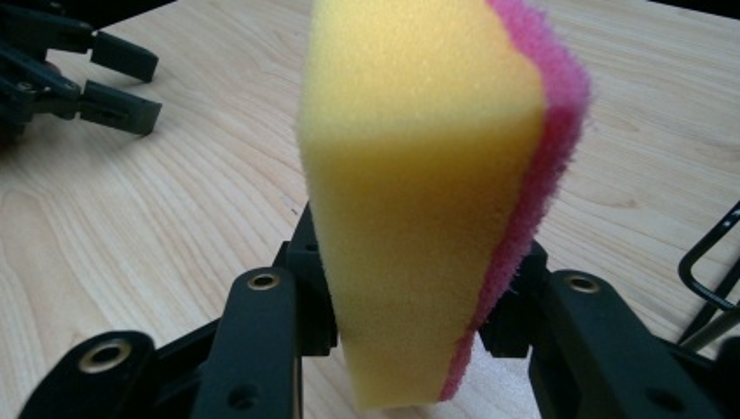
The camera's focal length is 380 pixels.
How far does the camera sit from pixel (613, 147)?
20.9 cm
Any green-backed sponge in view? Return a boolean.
False
